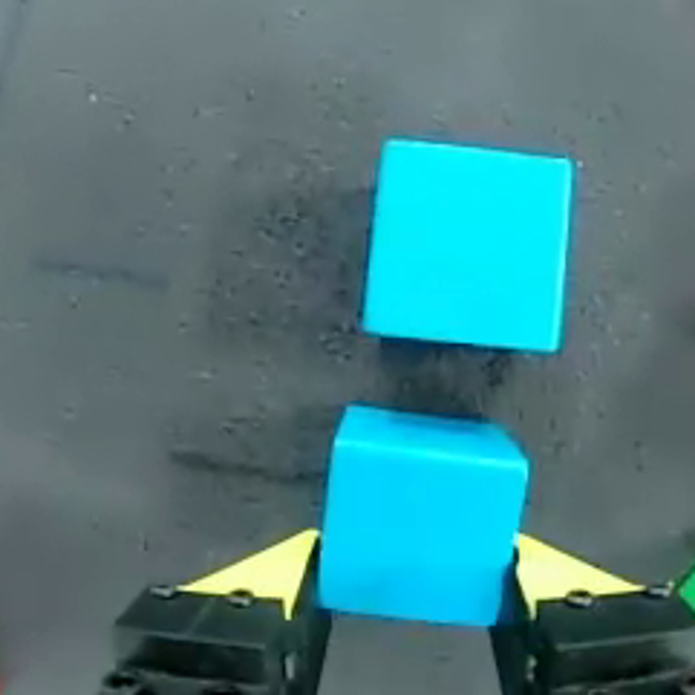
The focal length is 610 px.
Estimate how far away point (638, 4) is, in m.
0.123
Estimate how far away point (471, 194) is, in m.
0.092
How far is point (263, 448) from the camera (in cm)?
12.1
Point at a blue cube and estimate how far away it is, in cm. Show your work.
Location: (422, 497)
Edge pixels: (323, 505), (517, 534)
Size in the image = √((517 - 323)² + (534 - 505)²) = 196 px
Actual size ≈ 3.0 cm
Depth = focal length × actual size / size in the image = 610 × 3.0 / 196 = 9.3 cm
